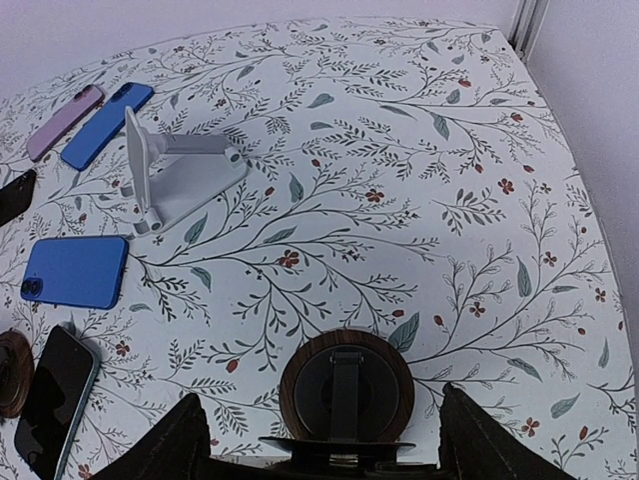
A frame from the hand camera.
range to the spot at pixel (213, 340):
0.24 m.
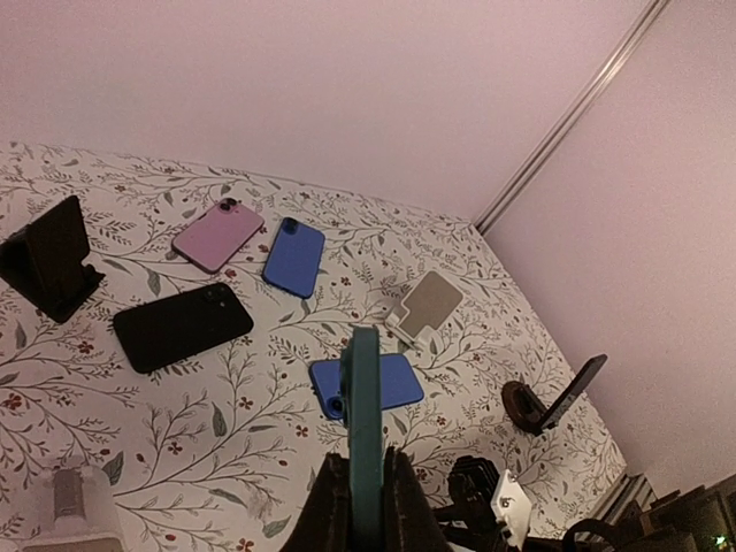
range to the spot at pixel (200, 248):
0.45 m.
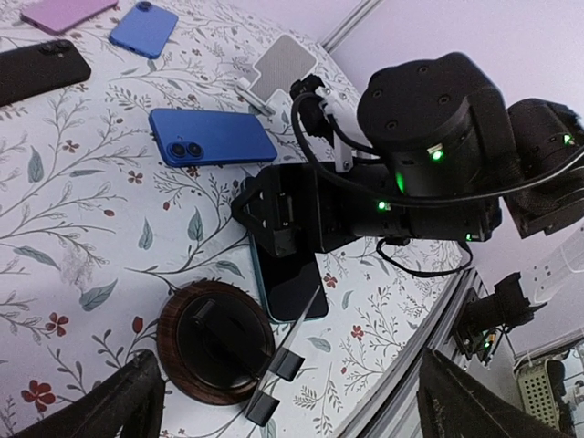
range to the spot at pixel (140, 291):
0.19 m.
